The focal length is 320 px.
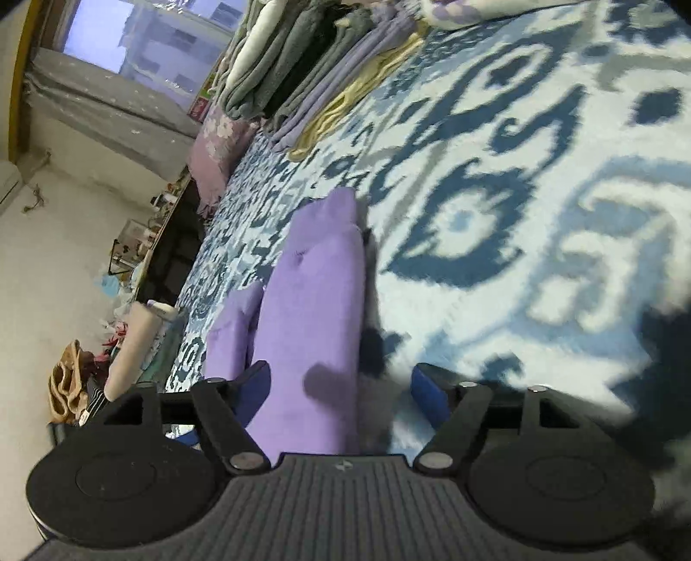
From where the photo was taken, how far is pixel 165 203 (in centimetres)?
192.0

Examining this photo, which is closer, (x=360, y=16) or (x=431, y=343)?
(x=431, y=343)

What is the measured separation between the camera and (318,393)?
146 mm

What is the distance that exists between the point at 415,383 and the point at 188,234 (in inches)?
92.37

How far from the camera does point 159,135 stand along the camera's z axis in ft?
5.103

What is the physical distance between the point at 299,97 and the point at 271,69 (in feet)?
0.188

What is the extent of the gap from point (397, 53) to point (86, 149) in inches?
93.24

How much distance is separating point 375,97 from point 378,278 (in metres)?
0.262

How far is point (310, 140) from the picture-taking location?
16.35 inches

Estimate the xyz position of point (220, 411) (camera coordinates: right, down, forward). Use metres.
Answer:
(-0.031, 0.031, 0.074)

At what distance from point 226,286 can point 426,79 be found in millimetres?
400

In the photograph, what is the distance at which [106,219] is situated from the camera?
1.846 metres

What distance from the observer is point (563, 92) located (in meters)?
0.115

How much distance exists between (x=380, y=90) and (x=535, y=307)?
0.326 m

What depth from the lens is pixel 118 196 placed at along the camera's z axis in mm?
1967

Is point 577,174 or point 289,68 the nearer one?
point 577,174

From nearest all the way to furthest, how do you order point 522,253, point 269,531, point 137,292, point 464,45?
1. point 269,531
2. point 522,253
3. point 464,45
4. point 137,292

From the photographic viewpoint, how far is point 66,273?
4.963ft

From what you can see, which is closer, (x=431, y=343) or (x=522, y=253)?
(x=522, y=253)

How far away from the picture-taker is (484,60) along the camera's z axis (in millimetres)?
182

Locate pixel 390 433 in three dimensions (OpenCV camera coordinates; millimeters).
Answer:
(21, 64, 134)

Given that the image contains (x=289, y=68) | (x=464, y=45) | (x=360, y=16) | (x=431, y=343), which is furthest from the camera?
(x=289, y=68)

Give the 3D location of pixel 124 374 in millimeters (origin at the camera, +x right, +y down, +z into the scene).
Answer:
(-488, 186, 585)
